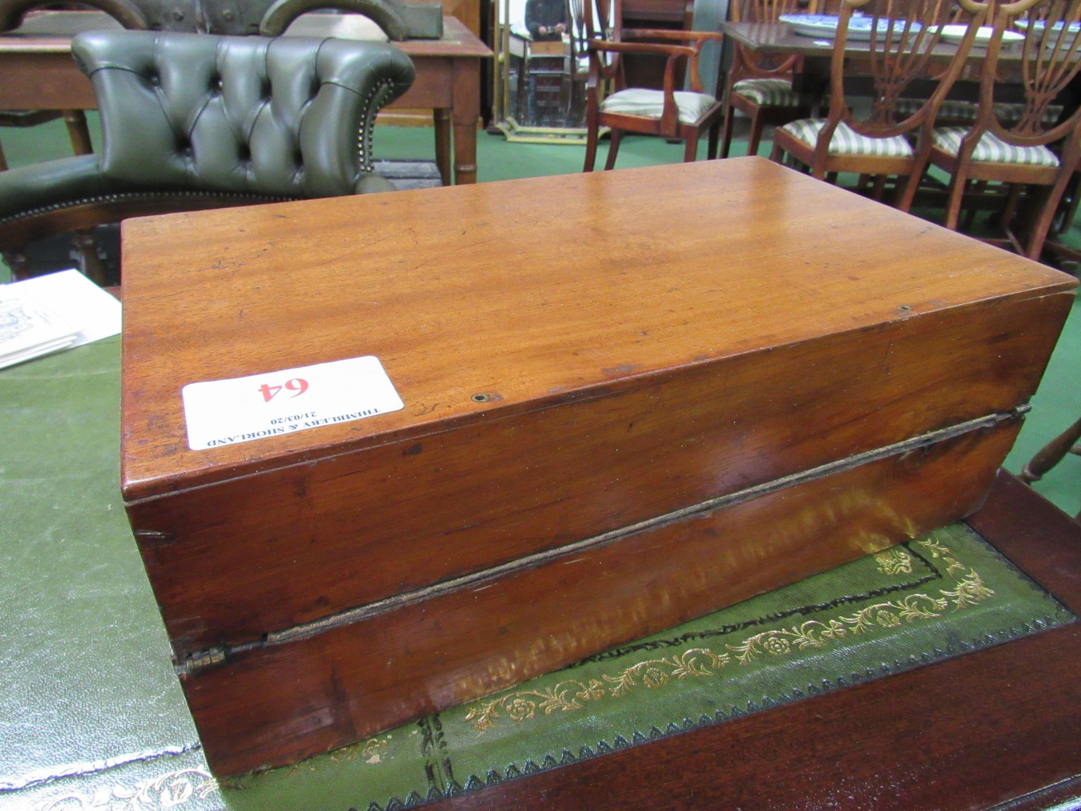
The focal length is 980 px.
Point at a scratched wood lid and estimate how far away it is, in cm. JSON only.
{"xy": [512, 294], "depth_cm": 39.8}
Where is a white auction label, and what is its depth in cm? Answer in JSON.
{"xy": [286, 402], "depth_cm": 34.1}
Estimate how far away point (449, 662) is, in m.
0.372
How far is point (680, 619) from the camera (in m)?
0.412
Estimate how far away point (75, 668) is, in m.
0.374
